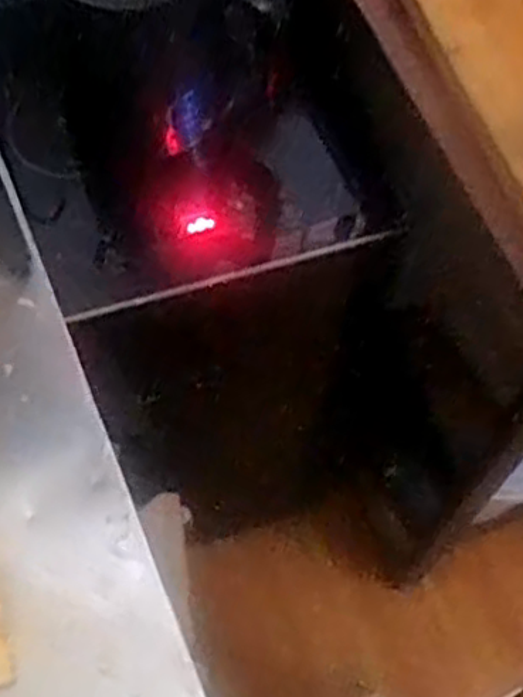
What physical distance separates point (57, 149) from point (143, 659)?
0.45 m

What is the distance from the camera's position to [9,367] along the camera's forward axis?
0.55m

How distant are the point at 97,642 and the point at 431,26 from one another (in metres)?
0.48

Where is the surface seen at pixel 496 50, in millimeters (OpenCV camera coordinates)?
(163, -205, 665)

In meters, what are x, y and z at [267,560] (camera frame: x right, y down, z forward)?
(0.008, 0.305, 1.277)

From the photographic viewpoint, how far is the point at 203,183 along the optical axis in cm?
75.4

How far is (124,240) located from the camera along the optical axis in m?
0.84

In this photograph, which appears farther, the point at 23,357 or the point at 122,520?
the point at 23,357

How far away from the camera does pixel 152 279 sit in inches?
34.79

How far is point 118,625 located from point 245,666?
813 mm

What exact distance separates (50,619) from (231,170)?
394 mm

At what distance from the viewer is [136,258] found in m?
0.86

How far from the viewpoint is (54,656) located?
18.72 inches

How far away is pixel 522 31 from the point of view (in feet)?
2.20

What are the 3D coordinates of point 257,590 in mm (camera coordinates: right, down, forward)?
(-7, 346, 1267)

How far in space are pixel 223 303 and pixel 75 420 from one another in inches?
18.81

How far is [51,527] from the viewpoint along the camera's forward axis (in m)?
0.51

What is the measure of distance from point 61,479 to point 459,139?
0.35 meters

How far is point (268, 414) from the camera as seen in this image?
3.644 ft
